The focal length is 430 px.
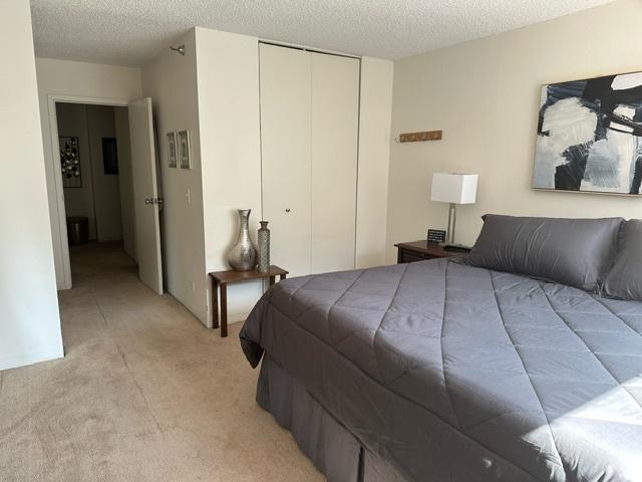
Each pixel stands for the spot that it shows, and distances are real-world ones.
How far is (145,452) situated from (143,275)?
3.22 metres

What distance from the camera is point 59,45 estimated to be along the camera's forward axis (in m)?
3.83

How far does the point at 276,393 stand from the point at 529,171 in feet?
7.93

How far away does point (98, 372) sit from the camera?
115 inches

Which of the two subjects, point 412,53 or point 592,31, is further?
point 412,53

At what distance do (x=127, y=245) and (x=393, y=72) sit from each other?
4.64 metres

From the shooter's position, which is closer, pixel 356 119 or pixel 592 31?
pixel 592 31

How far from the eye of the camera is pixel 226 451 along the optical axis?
2145mm

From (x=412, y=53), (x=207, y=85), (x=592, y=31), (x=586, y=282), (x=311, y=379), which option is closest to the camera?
(x=311, y=379)

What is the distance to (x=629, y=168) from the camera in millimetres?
2633

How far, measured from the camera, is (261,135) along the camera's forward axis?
3.75 meters

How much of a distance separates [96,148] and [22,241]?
5095mm

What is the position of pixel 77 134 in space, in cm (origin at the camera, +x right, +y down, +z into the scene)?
(-406, -178, 718)

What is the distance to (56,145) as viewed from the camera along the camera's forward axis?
4566mm

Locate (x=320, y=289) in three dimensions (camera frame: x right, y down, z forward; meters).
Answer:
(0.00, 0.25, 2.24)

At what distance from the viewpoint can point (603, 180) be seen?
9.06 feet

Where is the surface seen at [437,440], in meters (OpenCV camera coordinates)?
(0.35, 0.60, 1.30)

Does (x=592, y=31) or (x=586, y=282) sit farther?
(x=592, y=31)

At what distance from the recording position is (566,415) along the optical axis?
1134 millimetres

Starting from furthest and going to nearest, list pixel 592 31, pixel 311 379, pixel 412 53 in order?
1. pixel 412 53
2. pixel 592 31
3. pixel 311 379

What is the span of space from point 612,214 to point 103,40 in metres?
4.11

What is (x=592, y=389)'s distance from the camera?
1.26 m

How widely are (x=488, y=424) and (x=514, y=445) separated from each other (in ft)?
0.29
